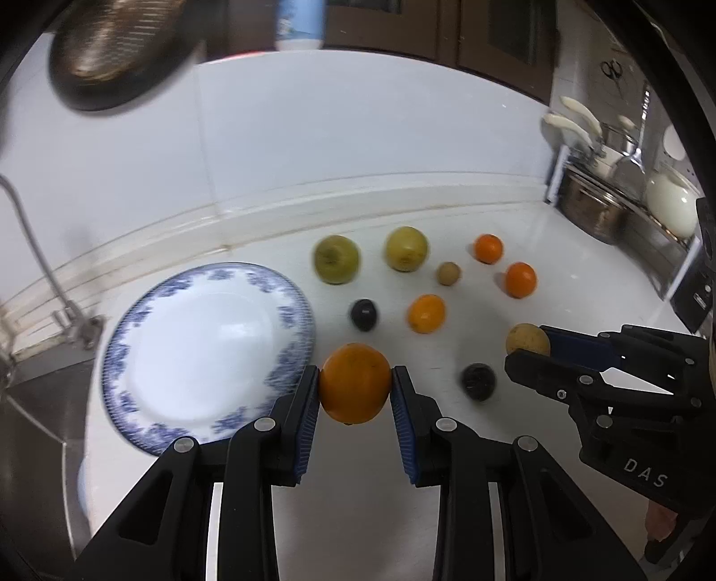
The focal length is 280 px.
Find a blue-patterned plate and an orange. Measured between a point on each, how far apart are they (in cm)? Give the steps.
Blue-patterned plate: pixel (148, 340), depth ≈ 21.3 cm
Orange: pixel (355, 383), depth ≈ 10.2 cm
Difference in the image plane ≈ 20.3 cm
Depth difference = 21.3 − 10.2 = 11.1 cm
Total distance = √(difference in the image plane² + depth difference²) = √(20.3² + 11.1²) = 23.1 cm
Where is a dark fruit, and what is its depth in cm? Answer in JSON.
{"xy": [479, 380], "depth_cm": 18.0}
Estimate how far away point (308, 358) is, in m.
0.202
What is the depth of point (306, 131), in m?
0.284
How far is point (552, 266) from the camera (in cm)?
33.4
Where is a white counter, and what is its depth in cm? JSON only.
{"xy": [560, 277], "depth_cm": 31.4}
